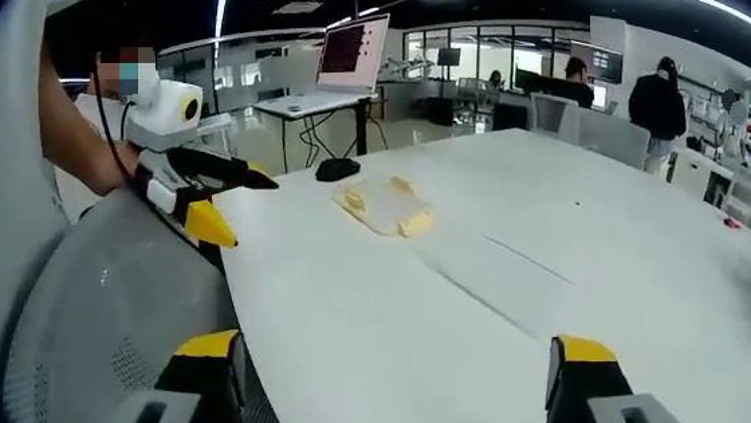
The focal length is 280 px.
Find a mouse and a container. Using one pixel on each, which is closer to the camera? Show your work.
Mouse: pixel (338, 169), depth ≈ 58.4 cm
Container: pixel (388, 204), depth ≈ 47.4 cm
Depths: 47.4 < 58.4
Closer to the camera: container
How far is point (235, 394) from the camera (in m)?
0.061
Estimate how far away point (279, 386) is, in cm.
18.6
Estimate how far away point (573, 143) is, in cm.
106.4
